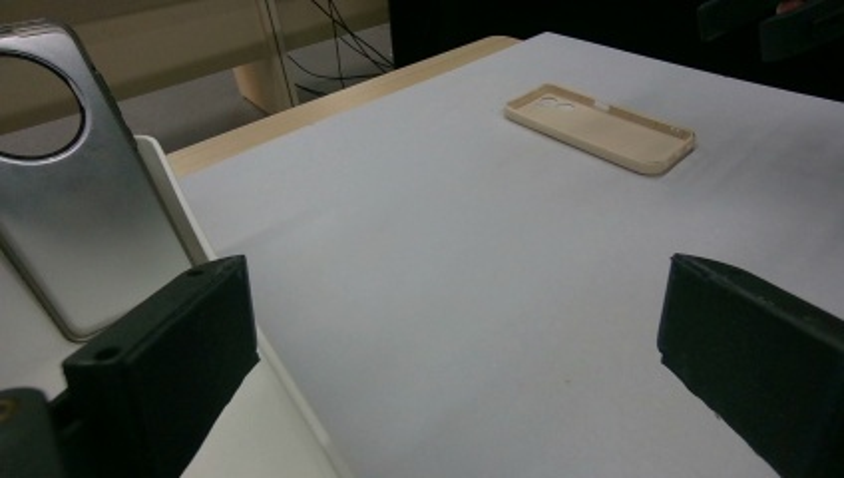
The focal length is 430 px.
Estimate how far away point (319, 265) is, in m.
0.30
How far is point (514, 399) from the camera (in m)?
0.22
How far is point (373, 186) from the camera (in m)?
0.37
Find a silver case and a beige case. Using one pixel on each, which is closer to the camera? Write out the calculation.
Silver case: at (70, 200), depth ≈ 23.9 cm
Beige case: at (602, 124), depth ≈ 42.6 cm
Compare the depths: 23.9 < 42.6
Closer: silver case
